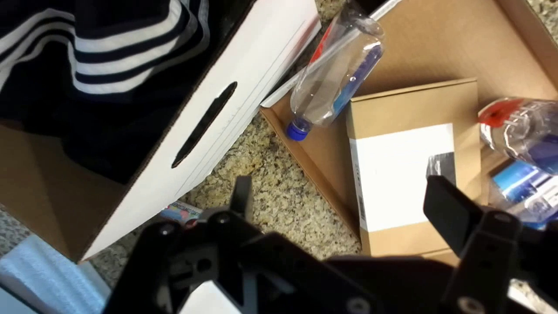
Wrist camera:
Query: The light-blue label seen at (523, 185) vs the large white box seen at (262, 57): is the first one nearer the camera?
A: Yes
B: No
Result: B
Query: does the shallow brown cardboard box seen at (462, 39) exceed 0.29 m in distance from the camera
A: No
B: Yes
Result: B
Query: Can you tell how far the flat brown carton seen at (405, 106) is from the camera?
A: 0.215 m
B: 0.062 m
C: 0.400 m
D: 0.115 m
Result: C
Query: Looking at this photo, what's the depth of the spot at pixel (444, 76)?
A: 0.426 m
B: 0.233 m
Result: A
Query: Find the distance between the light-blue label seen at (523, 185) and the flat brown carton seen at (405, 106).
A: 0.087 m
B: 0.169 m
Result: B
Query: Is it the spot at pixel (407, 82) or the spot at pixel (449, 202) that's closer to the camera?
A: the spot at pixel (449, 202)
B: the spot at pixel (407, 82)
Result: A
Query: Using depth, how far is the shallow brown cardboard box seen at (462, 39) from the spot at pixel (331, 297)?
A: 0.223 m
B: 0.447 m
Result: B
